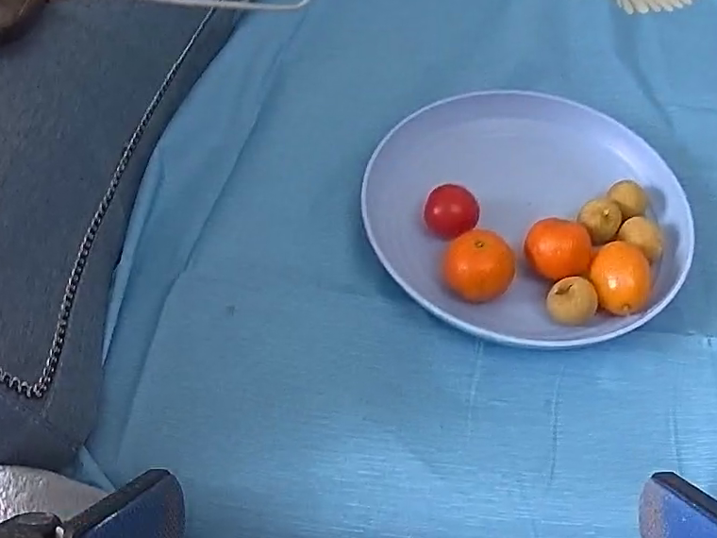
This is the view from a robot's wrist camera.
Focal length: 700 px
Starting from the middle of the photo, should the arm slide left or right to avoid the fruits?
left
Would the fruits be in the half of this photo touching the neighbouring image if the neighbour went on the left?
no
